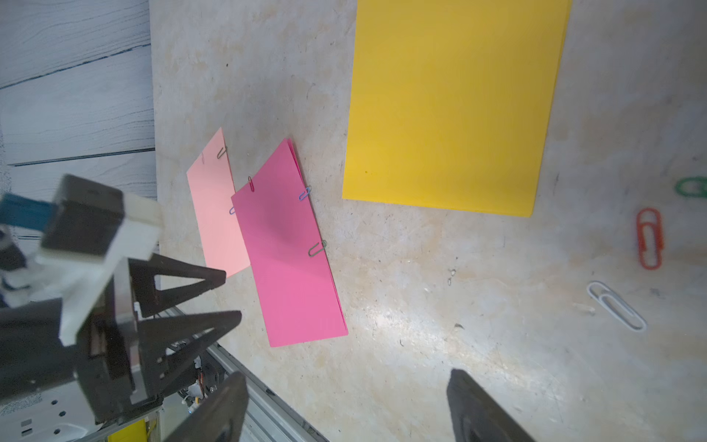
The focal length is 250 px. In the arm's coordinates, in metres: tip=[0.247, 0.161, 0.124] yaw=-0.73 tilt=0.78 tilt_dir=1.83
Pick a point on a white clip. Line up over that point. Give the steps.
White clip: pixel (615, 305)
Where the gripper would land: (448, 302)
Offset right in the picture ≈ 0.084 m
Offset up in the picture ≈ 0.016 m
Picture right, in the arm's axes = (cos(yaw), sin(yaw)) = (cos(-0.73), sin(-0.73)) = (0.745, -0.667)
Picture up, in the arm's axes = (-sin(yaw), cos(yaw)) = (0.667, 0.745)
Move = offset right * picture right + offset up * picture up = 0.084 * (0.745, -0.667) + 0.016 * (0.667, 0.745) = (0.073, -0.044) m
Goal = tip + move = (0.247, 0.161) + (0.073, -0.044) = (0.320, 0.117) m
Length of the move = sqrt(0.073^2 + (-0.044)^2) = 0.085 m
Lined up to begin with (within 0.02 m)? 0.085 >= 0.02, so no
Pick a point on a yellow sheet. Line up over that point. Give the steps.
Yellow sheet: pixel (451, 102)
Where the gripper would land: (448, 302)
Offset right in the picture ≈ -0.001 m
Offset up in the picture ≈ 0.130 m
Picture right, in the arm's axes = (cos(yaw), sin(yaw)) = (cos(-0.73), sin(-0.73)) = (0.745, -0.667)
Picture up, in the arm's axes = (-sin(yaw), cos(yaw)) = (0.667, 0.745)
Move = offset right * picture right + offset up * picture up = -0.001 * (0.745, -0.667) + 0.130 * (0.667, 0.745) = (0.086, 0.098) m
Goal = tip + move = (0.247, 0.161) + (0.086, 0.098) = (0.333, 0.259) m
Length of the move = sqrt(0.086^2 + 0.098^2) = 0.130 m
Lined up to begin with (within 0.02 m)? 0.130 >= 0.02, so no
